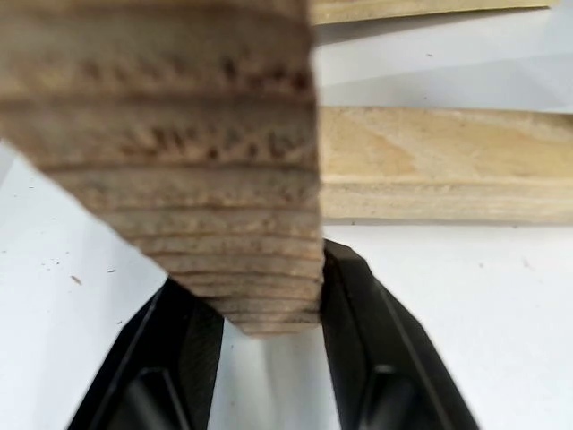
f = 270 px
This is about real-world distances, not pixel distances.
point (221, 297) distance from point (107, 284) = 0.066 m.
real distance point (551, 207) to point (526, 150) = 0.022 m.
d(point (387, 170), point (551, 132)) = 0.061 m.
